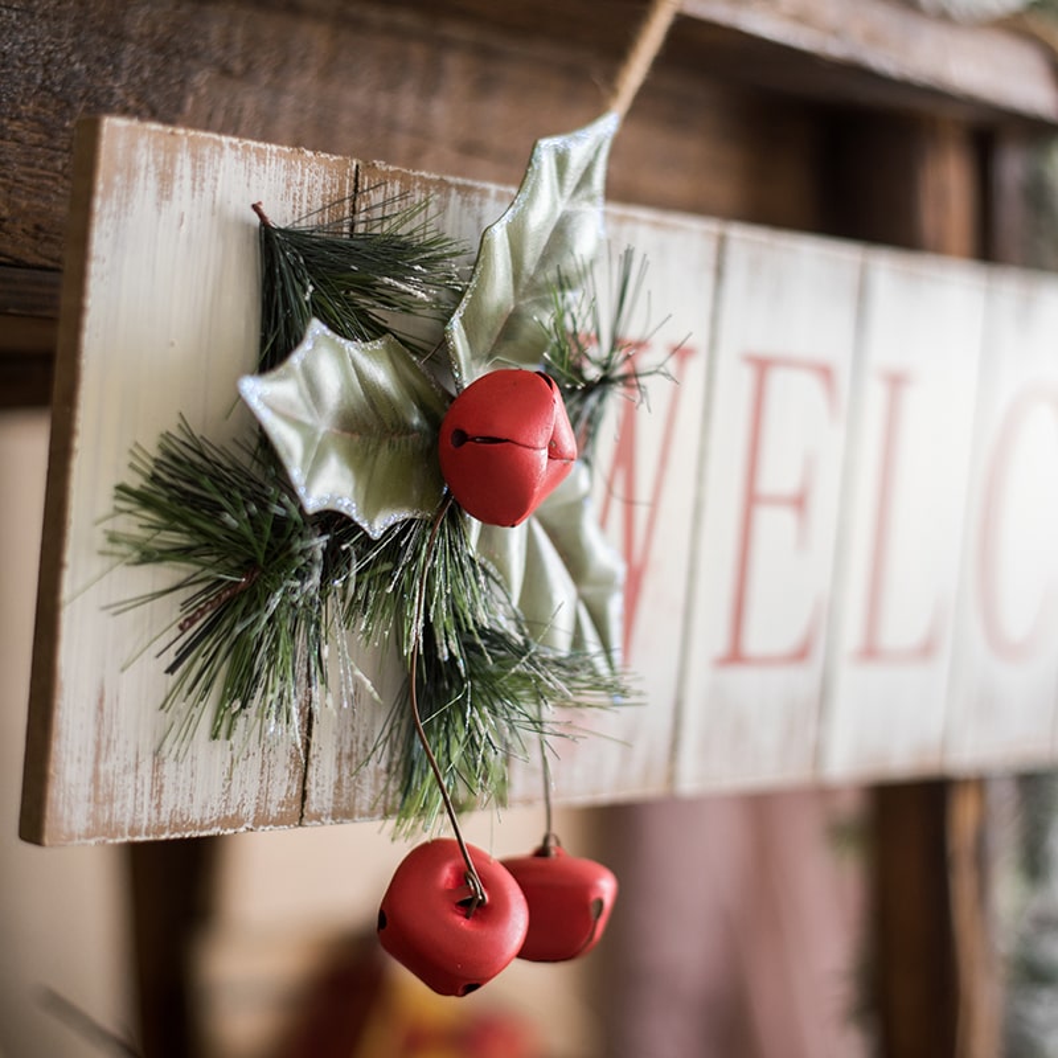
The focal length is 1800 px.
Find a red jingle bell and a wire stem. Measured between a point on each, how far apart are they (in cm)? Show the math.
Red jingle bell: pixel (505, 445), depth: about 35.2 cm
Wire stem: pixel (421, 732), depth: about 36.4 cm
Difference in the image plane: about 6.0 cm
Depth difference = 36.4 - 35.2 = 1.2 cm
Distance = sqrt(difference in the image plane^2 + depth difference^2) = sqrt(6.0^2 + 1.2^2) = 6.1 cm
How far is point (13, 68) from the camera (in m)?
0.411
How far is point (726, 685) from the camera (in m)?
0.491
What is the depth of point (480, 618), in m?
0.396
